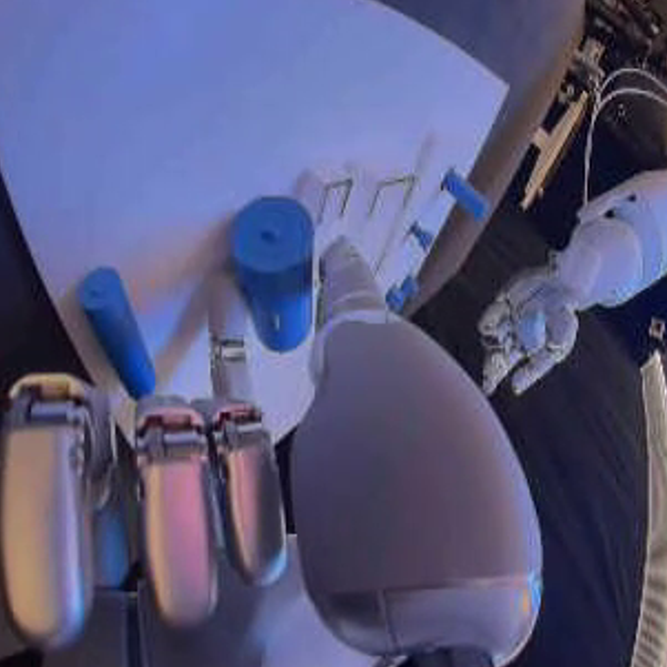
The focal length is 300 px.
### Check: the surface at <176, 131> nearer than 6 in to camera?
Options: Yes | No
Yes

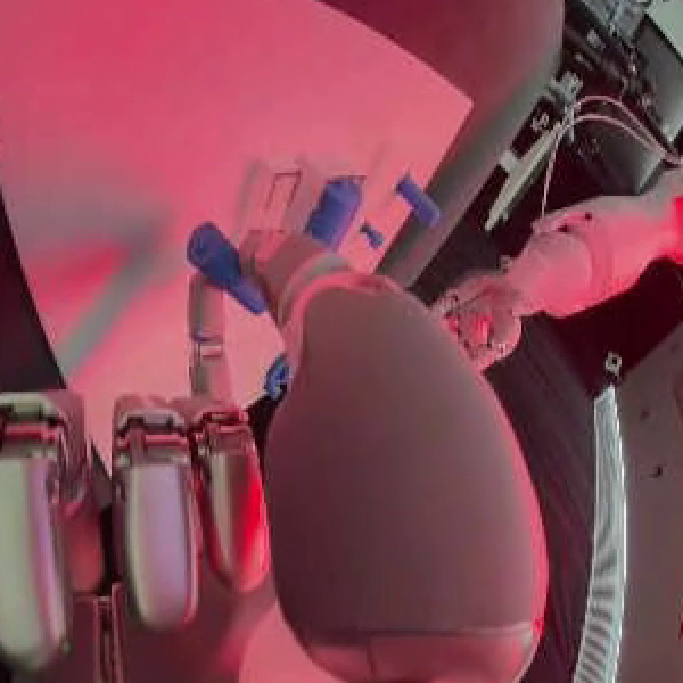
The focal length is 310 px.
### Check: the board at <165, 119> nearer than 2 in to camera?
Options: No | Yes
No

